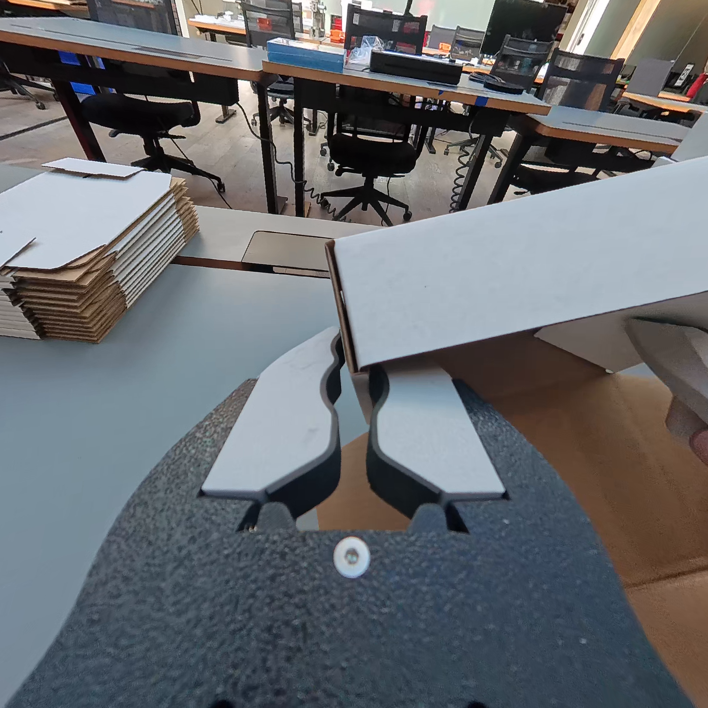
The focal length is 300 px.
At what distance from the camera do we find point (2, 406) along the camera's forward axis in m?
0.241

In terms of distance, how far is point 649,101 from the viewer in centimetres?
339.5

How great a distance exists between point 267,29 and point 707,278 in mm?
4047

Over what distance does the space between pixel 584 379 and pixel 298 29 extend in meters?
5.347

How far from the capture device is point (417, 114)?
1.361 metres

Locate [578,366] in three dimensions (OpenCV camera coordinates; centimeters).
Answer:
(14.6, 0.8, 19.4)

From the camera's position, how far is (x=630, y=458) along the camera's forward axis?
7.02 inches

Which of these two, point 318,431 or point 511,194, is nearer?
point 318,431

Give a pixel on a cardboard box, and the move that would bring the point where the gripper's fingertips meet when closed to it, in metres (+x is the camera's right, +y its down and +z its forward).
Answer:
[498,276], offset (0.045, -0.013, -0.051)

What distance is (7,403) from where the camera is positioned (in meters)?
0.244

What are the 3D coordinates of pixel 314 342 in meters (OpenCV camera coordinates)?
(-0.015, -0.004, 0.111)

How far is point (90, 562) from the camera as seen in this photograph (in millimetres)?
184

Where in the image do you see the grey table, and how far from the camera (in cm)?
(115, 440), 23.4 cm

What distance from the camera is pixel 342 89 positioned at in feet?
4.376

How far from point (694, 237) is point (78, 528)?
1.101ft

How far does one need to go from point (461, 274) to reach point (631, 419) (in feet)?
0.593

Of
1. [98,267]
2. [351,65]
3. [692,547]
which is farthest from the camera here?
[351,65]

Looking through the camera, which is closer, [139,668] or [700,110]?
[139,668]

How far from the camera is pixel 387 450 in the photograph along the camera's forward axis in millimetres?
71

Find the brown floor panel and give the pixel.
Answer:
(574, 479)
